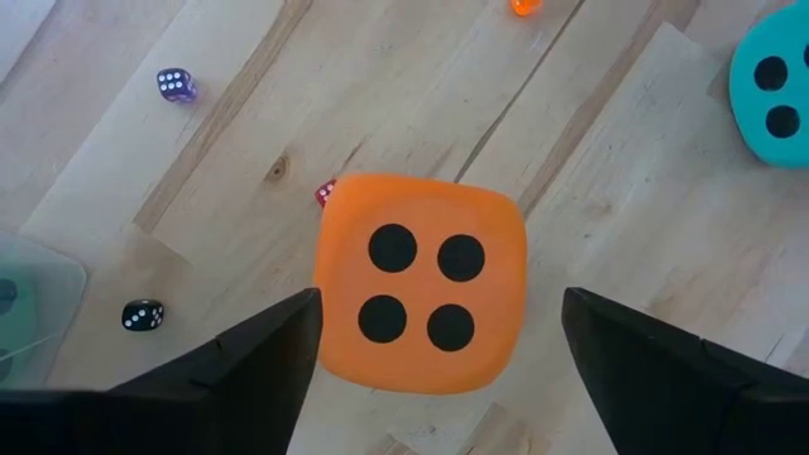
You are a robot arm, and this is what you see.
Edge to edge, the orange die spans 0.08 m.
